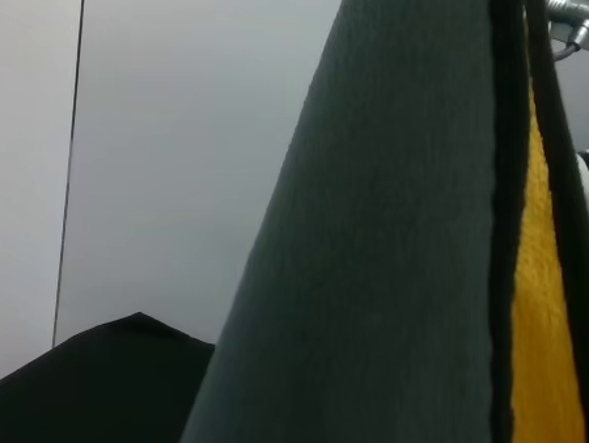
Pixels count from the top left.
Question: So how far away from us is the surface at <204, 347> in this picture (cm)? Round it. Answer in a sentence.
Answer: The camera sees the surface at <204, 347> at a depth of 90 cm.

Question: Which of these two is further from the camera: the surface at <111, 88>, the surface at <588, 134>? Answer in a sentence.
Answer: Of the surface at <111, 88> and the surface at <588, 134>, the one with the larger depth is the surface at <588, 134>.

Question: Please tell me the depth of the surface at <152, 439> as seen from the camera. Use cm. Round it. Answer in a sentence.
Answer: Along the camera's viewing axis, the surface at <152, 439> is 69 cm out.

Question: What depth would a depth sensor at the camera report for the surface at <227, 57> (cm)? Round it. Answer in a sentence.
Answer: The camera depth at the surface at <227, 57> is 86 cm.

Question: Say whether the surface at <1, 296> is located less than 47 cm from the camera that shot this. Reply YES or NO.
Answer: NO.

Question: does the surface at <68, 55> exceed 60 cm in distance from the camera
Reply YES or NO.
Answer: YES.

